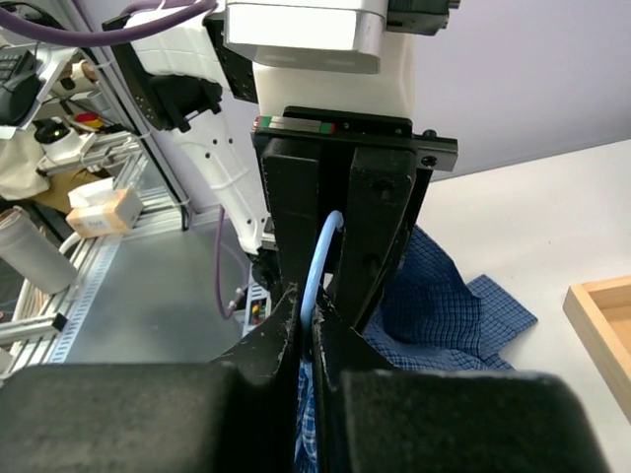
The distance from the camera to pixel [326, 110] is 15.3 cm.
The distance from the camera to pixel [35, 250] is 76.7 cm.
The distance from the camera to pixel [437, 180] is 80.8 cm.
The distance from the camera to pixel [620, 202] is 63.7 cm.
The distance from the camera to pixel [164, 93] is 42.4 cm.
